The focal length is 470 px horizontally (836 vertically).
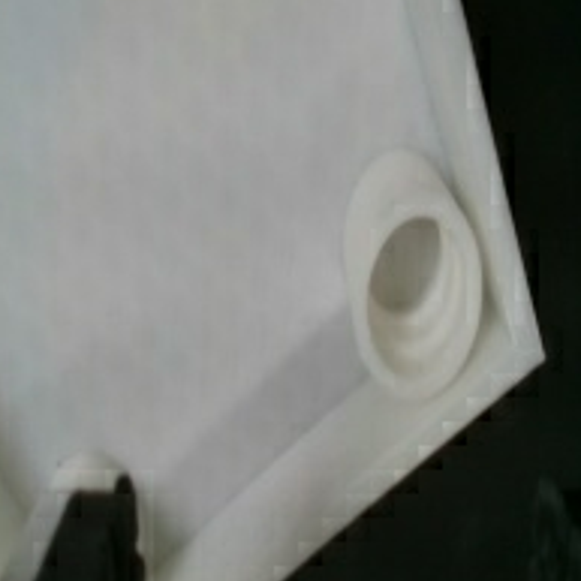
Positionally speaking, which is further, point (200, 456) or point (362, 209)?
point (200, 456)

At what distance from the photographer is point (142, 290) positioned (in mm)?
148

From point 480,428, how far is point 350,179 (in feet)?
0.230

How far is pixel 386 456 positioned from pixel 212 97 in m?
0.075

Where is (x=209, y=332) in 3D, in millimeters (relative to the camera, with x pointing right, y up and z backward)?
(-26, -8, -152)

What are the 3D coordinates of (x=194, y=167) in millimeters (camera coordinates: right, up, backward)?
(-28, 20, -140)

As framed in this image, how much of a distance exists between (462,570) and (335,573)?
4.7 centimetres

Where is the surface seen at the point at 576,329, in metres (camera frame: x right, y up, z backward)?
(0.095, -0.007, -0.157)

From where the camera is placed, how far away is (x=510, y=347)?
129mm

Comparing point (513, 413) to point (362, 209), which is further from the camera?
point (513, 413)

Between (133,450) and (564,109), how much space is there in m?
0.148

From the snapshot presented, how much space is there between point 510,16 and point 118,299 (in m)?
0.126

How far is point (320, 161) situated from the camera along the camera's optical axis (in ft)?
0.460

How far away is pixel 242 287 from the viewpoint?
0.149 meters

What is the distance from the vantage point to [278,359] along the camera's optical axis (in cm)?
15.4

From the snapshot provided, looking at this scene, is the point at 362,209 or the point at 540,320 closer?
the point at 362,209

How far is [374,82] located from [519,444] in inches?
3.56

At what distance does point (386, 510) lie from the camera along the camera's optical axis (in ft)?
0.559

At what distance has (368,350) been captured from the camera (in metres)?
0.127

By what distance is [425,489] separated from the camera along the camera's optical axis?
169mm

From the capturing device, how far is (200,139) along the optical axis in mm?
139
